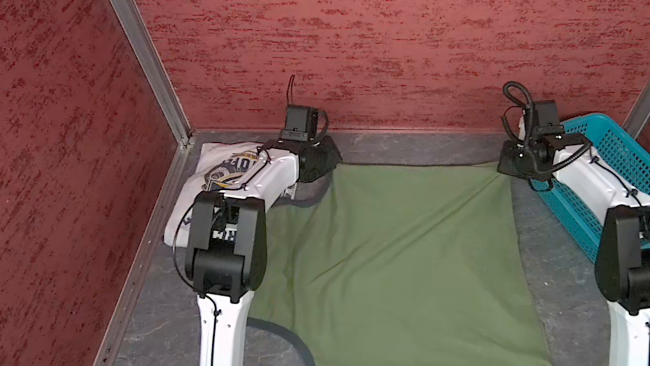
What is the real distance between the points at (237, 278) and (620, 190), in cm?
52.7
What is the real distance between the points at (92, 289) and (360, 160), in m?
0.632
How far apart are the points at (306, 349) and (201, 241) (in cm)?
34.9
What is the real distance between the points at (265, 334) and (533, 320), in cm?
52.0
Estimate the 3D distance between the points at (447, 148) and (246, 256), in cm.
71.9
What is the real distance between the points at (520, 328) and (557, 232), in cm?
26.3
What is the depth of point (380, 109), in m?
1.219
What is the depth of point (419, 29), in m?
1.032
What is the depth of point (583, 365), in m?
0.876
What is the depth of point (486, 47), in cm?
107.1
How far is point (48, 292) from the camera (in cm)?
77.4
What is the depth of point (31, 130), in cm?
74.2
